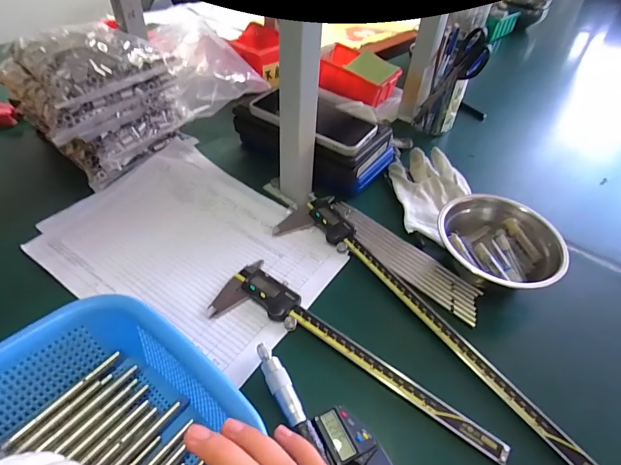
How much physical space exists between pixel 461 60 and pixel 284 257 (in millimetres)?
371

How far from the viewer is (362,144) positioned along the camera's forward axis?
45.0 centimetres

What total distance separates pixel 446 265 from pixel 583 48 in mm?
1611

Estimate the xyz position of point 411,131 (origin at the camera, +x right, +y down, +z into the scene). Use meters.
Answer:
(0.169, -0.169, 0.641)

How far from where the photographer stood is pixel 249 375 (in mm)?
338

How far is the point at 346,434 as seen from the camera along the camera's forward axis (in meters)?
0.29

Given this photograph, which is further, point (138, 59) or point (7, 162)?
point (7, 162)

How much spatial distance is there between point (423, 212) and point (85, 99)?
0.41m

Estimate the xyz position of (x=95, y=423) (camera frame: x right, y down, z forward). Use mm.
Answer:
(-162, 144, 290)

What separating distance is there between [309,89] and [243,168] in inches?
7.36

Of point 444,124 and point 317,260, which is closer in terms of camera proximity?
point 317,260

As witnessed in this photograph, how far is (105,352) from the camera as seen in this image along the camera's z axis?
32.7 cm

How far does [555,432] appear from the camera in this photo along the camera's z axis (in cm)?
30.2

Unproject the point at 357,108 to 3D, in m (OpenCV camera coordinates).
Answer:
(0.070, -0.182, 0.564)

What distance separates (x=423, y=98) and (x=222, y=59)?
33.6 cm

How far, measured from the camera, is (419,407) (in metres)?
0.32

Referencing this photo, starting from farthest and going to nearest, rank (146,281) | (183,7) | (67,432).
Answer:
1. (183,7)
2. (146,281)
3. (67,432)

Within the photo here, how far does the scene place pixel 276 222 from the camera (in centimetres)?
46.4

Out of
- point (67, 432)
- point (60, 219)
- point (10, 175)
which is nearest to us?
point (67, 432)

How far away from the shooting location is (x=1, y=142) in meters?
0.58

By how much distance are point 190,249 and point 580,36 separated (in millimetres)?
1837

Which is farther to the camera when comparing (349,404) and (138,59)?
(138,59)

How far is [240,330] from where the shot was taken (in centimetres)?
36.5
